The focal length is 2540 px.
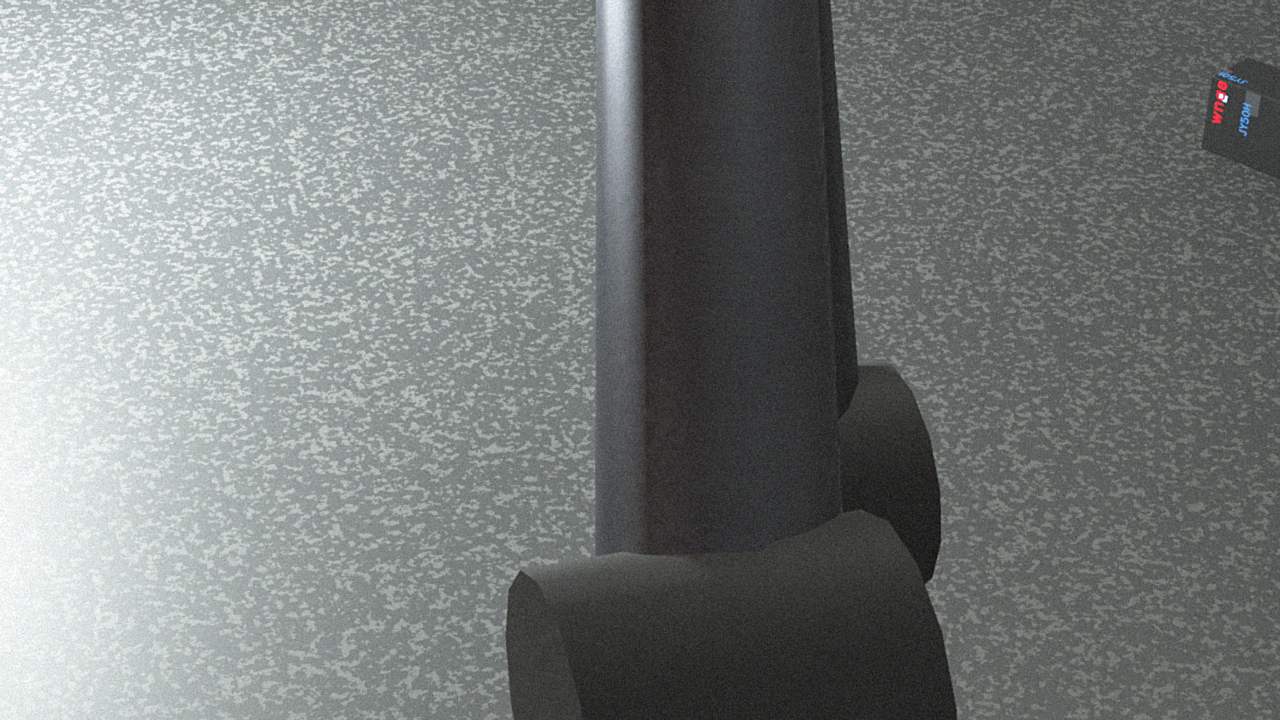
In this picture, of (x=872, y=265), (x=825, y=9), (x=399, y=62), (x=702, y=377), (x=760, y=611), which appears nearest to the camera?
(x=760, y=611)

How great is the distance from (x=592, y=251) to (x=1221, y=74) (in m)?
0.339

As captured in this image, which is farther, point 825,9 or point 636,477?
point 825,9

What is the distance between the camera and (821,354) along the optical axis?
590mm

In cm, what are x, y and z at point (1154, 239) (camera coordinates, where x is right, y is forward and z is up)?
(24.8, 122.6, 5.8)

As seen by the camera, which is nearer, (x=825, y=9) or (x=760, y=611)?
(x=760, y=611)

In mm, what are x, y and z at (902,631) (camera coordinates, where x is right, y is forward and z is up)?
(56, 539, -58)

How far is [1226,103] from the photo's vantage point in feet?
4.209

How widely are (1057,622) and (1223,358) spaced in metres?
0.215

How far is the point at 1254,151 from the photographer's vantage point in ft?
4.206

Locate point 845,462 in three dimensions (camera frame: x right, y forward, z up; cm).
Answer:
(6.2, 76.1, -3.1)

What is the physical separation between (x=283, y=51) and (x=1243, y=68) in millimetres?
509

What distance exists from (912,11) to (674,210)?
872mm

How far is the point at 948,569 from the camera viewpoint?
1003 mm

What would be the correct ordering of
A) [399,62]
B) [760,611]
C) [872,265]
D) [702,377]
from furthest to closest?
[399,62], [872,265], [702,377], [760,611]

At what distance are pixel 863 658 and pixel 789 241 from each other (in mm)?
109

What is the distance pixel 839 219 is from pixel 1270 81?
0.585 metres

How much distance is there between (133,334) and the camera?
113.8cm

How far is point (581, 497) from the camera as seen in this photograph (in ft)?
3.409

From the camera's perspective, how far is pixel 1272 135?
127.1cm

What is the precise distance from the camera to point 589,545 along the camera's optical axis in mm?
1012

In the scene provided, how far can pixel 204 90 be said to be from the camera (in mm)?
1342

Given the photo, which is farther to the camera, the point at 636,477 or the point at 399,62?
the point at 399,62
